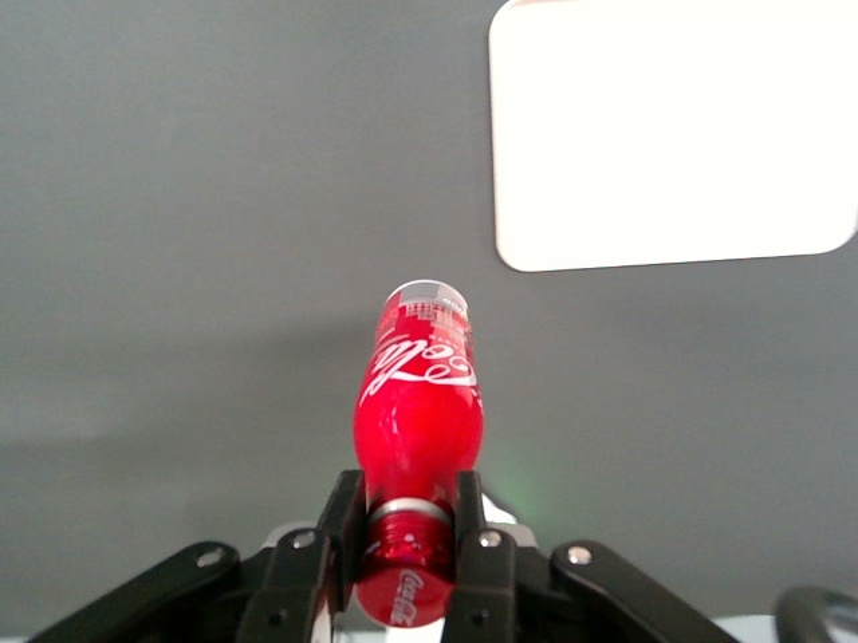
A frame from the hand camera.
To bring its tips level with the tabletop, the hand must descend 43cm.
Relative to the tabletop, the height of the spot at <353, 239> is 0cm.
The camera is 56cm above the tabletop.
